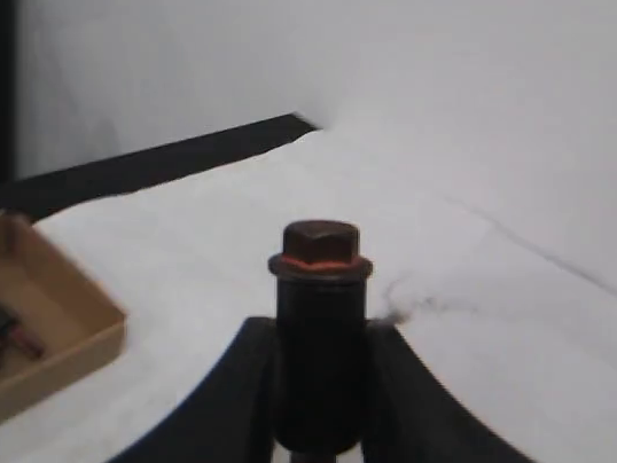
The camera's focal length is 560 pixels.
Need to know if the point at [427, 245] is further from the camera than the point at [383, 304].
Yes
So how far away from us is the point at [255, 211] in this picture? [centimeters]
63.1 centimeters, roughly.
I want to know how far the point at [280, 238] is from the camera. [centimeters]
The point at [280, 238] sits about 60.2 centimeters away.
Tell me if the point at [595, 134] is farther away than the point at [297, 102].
No
